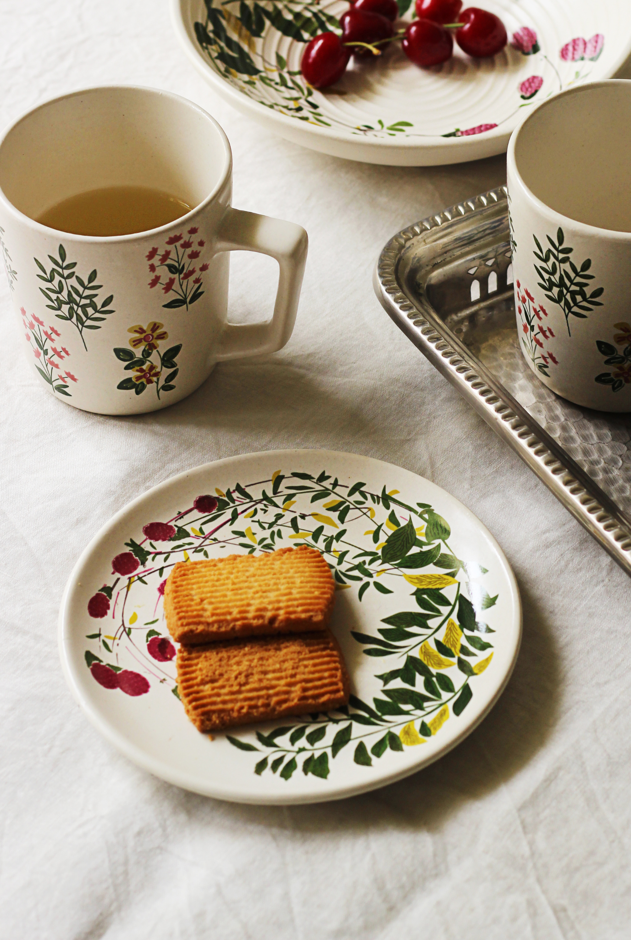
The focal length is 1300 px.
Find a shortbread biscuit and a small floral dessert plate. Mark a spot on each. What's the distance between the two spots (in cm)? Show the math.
Shortbread biscuit: pixel (260, 679), depth ≈ 43.7 cm
Small floral dessert plate: pixel (379, 623), depth ≈ 46.4 cm
Offset in the image plane ≈ 4.4 cm
Depth offset = 46.4 − 43.7 = 2.7 cm
Distance = √(offset in the image plane² + depth offset²) = √(4.4² + 2.7²) = 5.2 cm
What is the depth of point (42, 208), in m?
0.543
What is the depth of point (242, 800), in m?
0.416
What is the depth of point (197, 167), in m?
0.535
